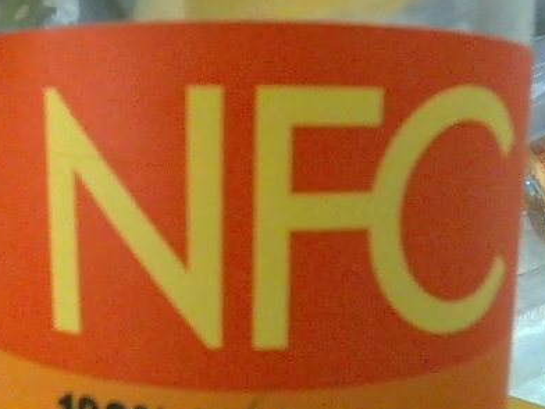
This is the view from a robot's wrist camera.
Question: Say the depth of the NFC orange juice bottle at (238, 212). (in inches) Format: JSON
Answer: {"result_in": 1.7}

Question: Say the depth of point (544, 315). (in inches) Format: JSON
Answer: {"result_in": 13.4}

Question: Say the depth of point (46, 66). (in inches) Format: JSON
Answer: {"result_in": 1.6}

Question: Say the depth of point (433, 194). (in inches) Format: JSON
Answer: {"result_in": 1.8}

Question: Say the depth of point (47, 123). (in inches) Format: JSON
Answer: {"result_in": 1.7}

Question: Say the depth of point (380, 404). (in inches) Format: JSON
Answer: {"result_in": 1.8}

